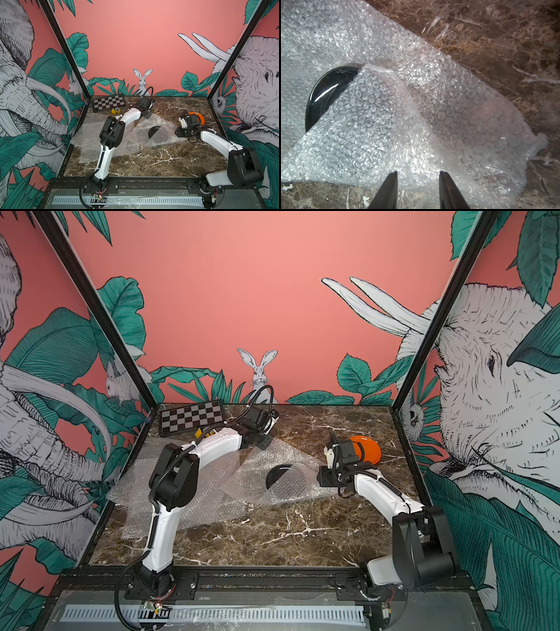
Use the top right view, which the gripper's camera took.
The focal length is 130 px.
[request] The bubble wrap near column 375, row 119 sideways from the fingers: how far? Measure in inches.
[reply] left 2.1 inches
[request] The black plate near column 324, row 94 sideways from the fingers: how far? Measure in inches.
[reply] left 5.3 inches
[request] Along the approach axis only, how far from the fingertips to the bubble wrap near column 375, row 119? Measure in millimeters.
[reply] 73 millimeters
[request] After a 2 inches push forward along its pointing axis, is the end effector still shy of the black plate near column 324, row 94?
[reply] yes
